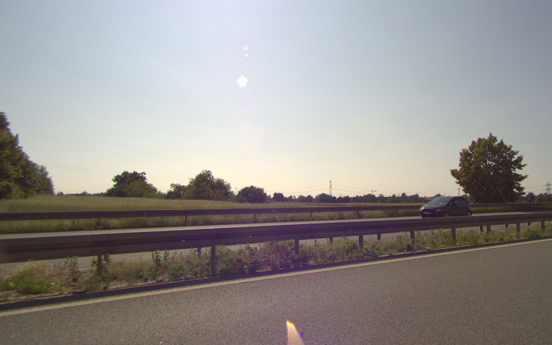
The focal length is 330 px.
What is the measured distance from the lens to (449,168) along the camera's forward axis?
1613 inches

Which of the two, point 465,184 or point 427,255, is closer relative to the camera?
point 427,255

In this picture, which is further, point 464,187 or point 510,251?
point 464,187

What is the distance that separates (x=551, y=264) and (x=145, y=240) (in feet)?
26.1

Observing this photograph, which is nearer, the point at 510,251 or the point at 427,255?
the point at 427,255

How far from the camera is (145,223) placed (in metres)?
15.5

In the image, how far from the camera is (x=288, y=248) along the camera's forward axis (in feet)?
24.7

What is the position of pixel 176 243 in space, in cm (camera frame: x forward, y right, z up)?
(582, -177, -121)

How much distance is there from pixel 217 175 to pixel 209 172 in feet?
5.67

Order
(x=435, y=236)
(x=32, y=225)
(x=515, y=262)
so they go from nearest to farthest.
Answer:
1. (x=515, y=262)
2. (x=435, y=236)
3. (x=32, y=225)

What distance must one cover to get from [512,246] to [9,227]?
56.9 feet

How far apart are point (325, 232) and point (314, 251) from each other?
0.53m

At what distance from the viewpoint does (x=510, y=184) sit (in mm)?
38041

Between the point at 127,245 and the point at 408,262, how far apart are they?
5355 millimetres

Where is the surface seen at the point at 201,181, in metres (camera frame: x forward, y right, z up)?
(52.54, -11.81, -1.32)

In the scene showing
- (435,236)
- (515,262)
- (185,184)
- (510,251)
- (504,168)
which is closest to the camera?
(515,262)

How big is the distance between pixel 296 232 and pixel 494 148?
128 ft

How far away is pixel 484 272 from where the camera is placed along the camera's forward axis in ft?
19.9

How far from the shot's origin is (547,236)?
11.0m

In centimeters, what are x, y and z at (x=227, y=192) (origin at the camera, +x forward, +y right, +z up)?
(5636, -833, -332)

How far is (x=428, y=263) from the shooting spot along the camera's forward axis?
6669 mm

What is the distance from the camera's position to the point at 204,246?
24.2 ft

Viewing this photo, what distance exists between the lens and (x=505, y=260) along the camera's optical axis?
23.3ft
